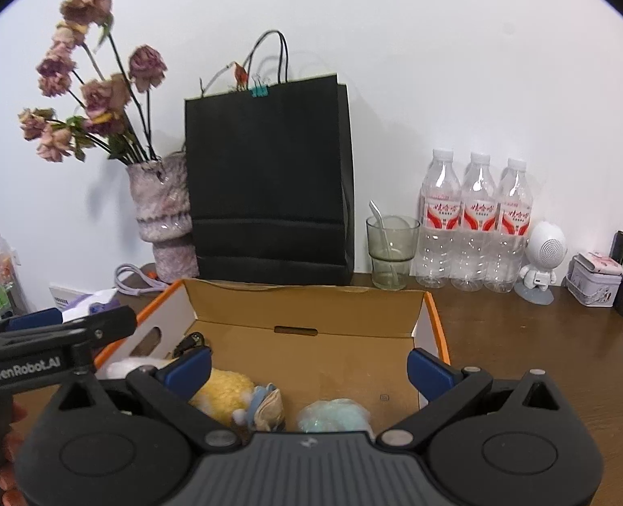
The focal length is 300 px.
Query: Compute the depth of the open cardboard box at 435,324 in camera coordinates. In inches, please. Number only.
Result: 10.9
Query: How far does the white figurine at 543,262 lie from the point of view of this shot, in inches? Number only.
Result: 15.5
Query: What distance is the pale blue fluffy ball at 333,418 from the camera at, in inches? Number only.
Result: 8.1
Query: I'd like the distance from the camera to the point at 327,22. In inches, please. Number only.
Result: 15.6
Query: Where along the depth axis is the point at 225,202, counting from the camera, in inches? Number only.
Result: 17.8
Query: Please determine whether the point at 250,259 is closer to the camera than the point at 354,298. Answer yes or no.
Result: no
